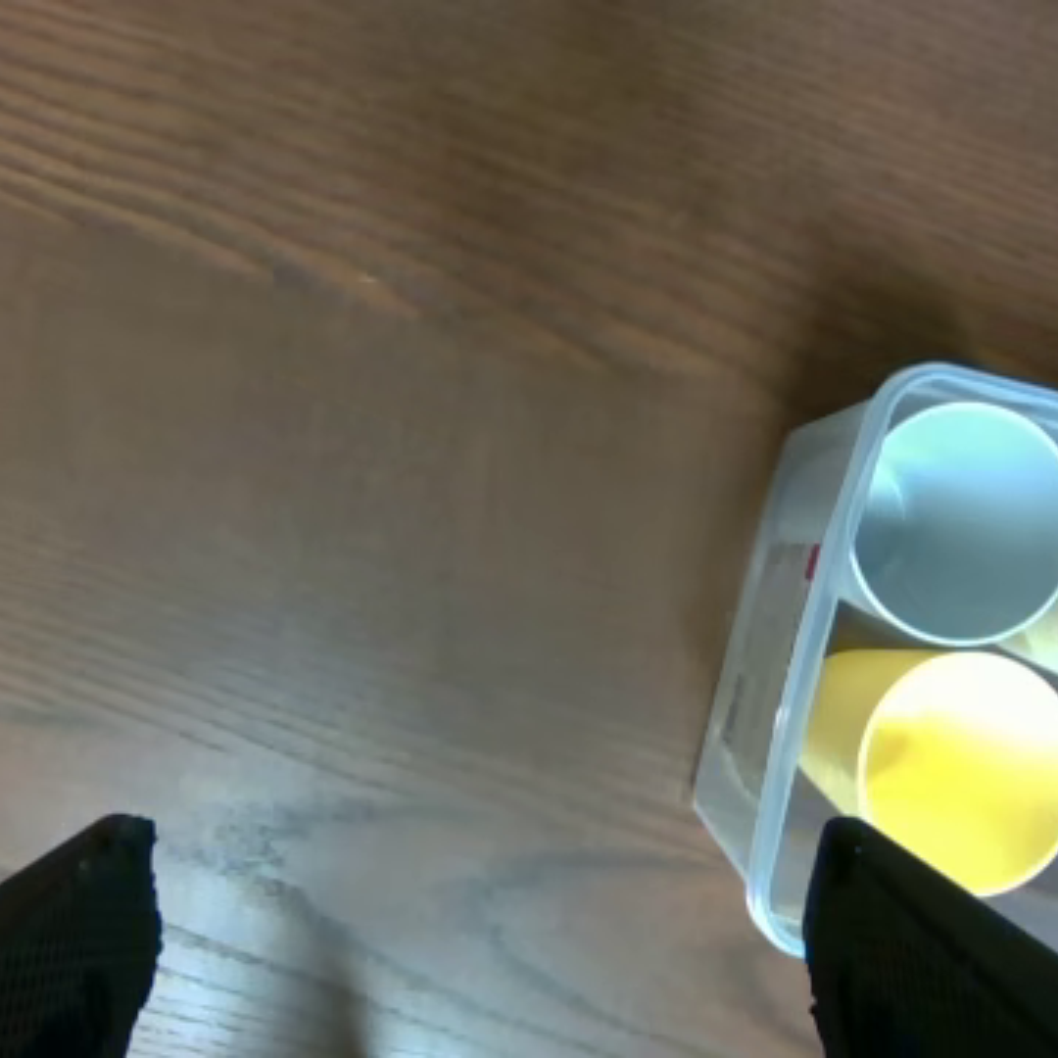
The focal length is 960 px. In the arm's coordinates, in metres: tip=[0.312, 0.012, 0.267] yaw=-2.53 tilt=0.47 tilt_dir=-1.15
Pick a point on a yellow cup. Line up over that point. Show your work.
Yellow cup: pixel (941, 750)
Going straight down, the gripper lands at: (395, 618)
Error right in the picture ≈ 0.186 m
Error up in the picture ≈ -0.040 m
Picture right, in the arm's axes = (cos(yaw), sin(yaw)) = (cos(-2.53), sin(-2.53)) = (-0.819, -0.574)
Picture up, in the arm's axes = (-sin(yaw), cos(yaw)) = (0.574, -0.819)
Move = error right × picture right + error up × picture up = 0.186 × (-0.819, -0.574) + (-0.040) × (0.574, -0.819) = (-0.175, -0.074) m
New position = tip + move = (0.312, 0.012) + (-0.175, -0.074) = (0.137, -0.062) m
Length of the move = √((-0.175)² + (-0.074)²) = 0.190 m
Lined up before moving (within 0.02 m)? 0.190 ≥ 0.02, so no
